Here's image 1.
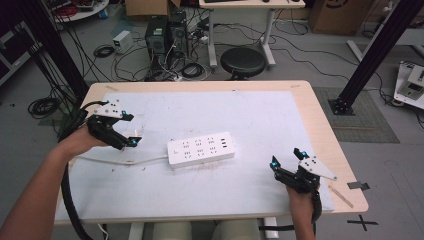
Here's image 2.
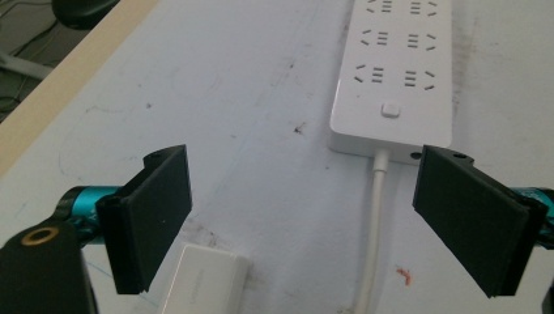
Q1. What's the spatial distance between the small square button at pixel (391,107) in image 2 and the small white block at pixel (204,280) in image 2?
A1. Approximately 0.178 metres

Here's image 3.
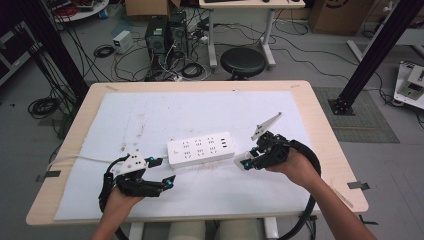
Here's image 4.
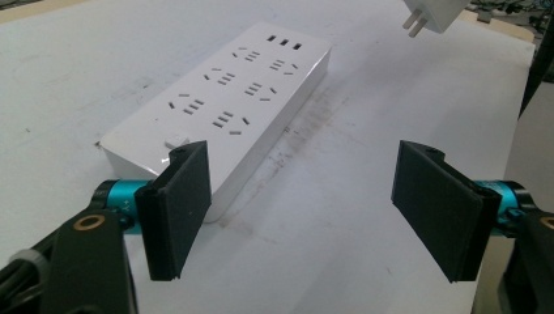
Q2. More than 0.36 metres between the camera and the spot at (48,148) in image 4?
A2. No

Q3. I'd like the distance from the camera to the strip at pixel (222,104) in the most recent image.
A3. Approximately 0.209 metres

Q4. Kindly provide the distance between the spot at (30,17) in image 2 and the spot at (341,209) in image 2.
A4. Approximately 1.909 metres

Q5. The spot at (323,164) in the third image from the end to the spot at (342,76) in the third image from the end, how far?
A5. Approximately 0.074 metres

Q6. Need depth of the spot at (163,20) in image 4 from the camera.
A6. Approximately 0.353 metres

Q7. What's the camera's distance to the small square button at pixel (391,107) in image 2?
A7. Approximately 0.211 metres

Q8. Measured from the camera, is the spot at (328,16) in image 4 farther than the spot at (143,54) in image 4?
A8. Yes

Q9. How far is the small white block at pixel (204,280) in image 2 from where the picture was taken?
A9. Approximately 0.181 metres

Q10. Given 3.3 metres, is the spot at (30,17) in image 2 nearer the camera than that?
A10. Yes

